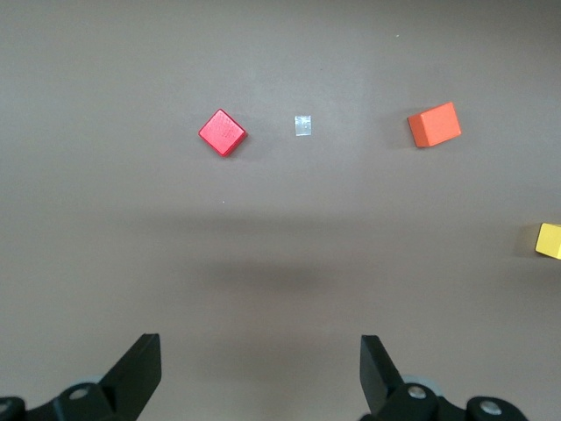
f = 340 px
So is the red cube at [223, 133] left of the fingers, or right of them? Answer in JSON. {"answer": "left"}
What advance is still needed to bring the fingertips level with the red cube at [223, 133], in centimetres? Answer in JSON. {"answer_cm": 34.2}
